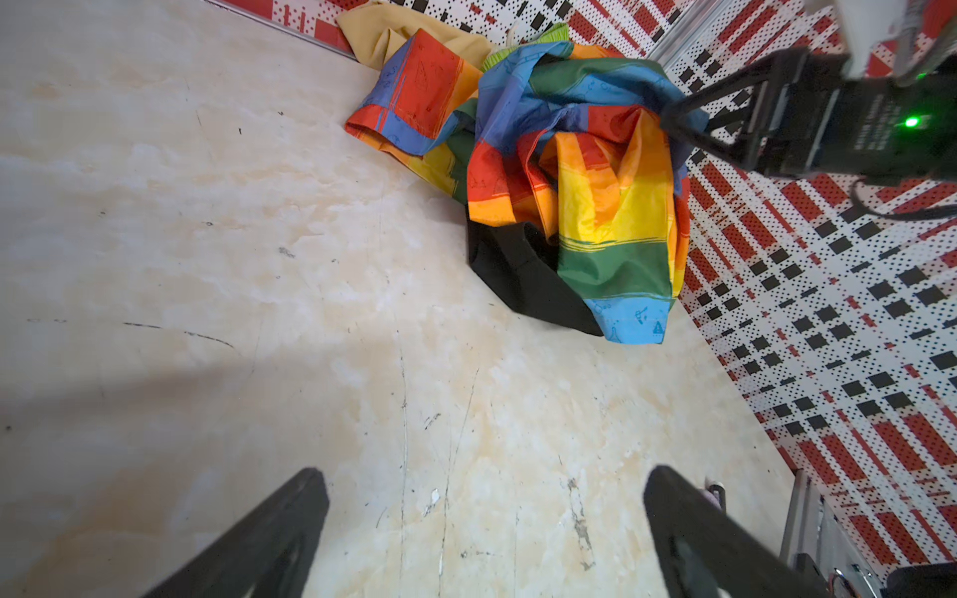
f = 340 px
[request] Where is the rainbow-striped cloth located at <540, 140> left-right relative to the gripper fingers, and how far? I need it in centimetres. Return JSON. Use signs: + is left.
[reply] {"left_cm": -5.4}
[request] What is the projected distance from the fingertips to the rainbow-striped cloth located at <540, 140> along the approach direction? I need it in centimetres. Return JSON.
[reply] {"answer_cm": 26.5}
